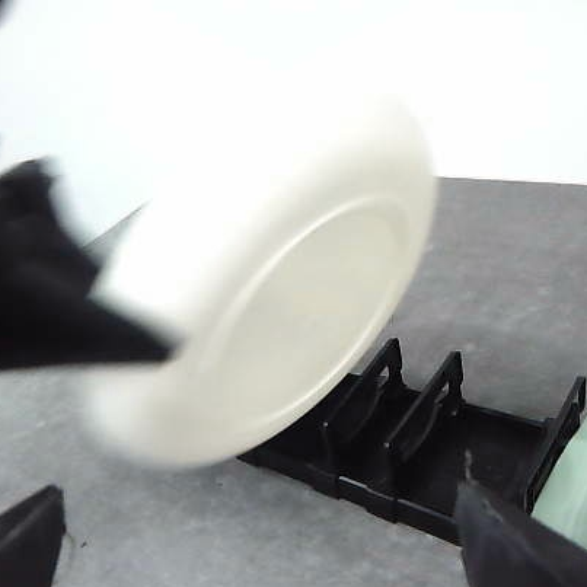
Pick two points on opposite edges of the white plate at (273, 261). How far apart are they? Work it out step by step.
Physical size ≈ 19.1 cm
Edges: (104, 439), (410, 118)
Apparent size = sqrt((410 - 104)^2 + (439 - 118)^2) = 443 px
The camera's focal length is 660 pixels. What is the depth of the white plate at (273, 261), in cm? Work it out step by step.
Distance from the camera = focal length * physical size / apparent size = 660 * 19.1 / 443 = 28.5 cm
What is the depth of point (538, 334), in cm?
58.1
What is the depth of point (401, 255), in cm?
34.1
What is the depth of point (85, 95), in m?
1.225
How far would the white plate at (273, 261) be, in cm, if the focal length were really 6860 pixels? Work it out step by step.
Distance from the camera = focal length * physical size / apparent size = 6860 * 19.1 / 443 = 295.8 cm
